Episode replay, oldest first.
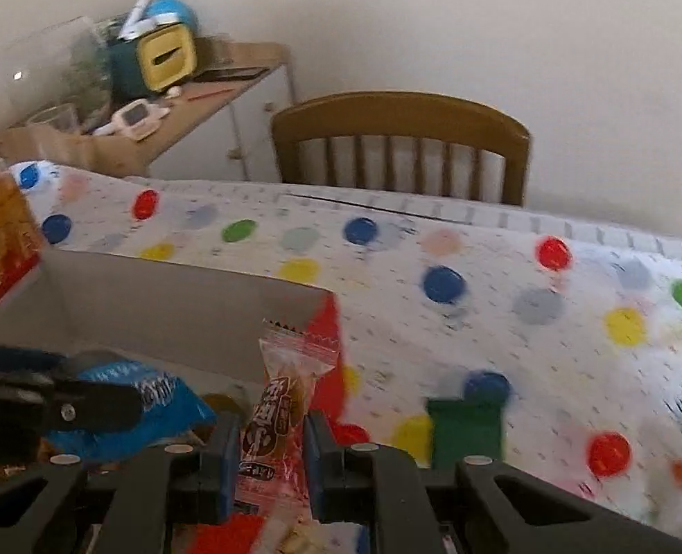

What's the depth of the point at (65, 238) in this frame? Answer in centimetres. ~60.2cm
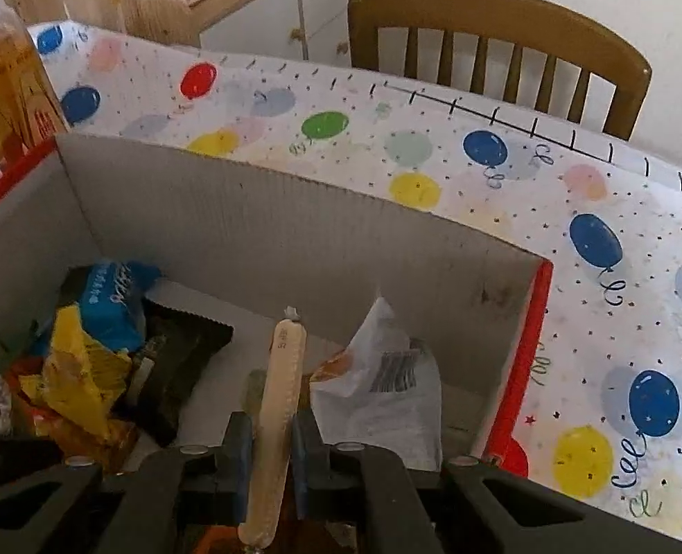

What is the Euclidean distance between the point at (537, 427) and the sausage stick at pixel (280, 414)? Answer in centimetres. ~17.4cm
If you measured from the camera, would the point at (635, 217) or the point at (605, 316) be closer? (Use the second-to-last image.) The point at (605, 316)
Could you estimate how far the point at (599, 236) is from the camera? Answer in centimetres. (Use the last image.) ~34.7cm
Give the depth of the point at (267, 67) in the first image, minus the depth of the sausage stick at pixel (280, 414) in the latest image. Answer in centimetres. 93.7cm
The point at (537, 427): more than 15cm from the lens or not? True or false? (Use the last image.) True
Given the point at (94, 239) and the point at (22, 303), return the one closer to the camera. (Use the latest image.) The point at (22, 303)
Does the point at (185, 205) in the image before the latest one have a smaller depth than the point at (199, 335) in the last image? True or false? False
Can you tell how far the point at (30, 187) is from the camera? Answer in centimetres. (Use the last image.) ~25.5cm
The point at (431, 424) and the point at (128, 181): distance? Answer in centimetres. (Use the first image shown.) ~52.6cm
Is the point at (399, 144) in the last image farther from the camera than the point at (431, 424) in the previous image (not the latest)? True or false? True
